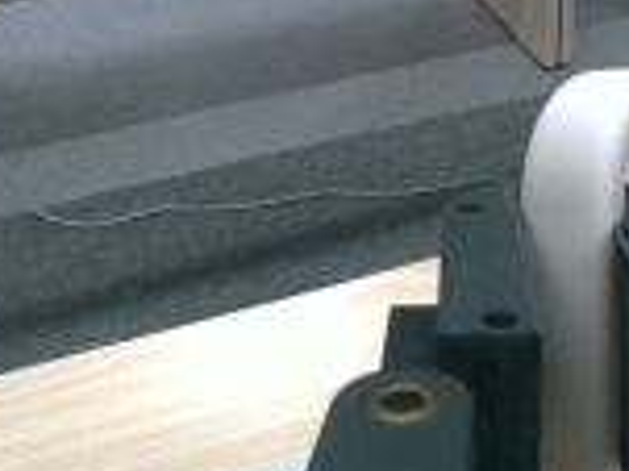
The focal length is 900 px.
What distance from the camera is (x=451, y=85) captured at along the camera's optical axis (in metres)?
1.48

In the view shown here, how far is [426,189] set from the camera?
1.28 meters

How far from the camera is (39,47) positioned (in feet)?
6.28

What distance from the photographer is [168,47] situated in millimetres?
1813

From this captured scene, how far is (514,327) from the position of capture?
7.7cm

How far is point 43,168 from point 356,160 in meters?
0.54

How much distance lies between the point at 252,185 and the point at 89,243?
9.60 inches

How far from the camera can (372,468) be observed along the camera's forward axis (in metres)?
0.06

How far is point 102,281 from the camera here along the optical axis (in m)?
1.31

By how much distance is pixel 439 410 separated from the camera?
0.229 feet

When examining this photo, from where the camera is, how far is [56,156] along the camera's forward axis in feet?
5.24

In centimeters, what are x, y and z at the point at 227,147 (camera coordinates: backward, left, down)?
(-150.3, 13.3, -14.3)

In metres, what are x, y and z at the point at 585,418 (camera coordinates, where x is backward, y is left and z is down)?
(-0.091, -0.028, 0.019)

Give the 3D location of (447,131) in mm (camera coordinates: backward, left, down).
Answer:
(-1382, -209, -161)
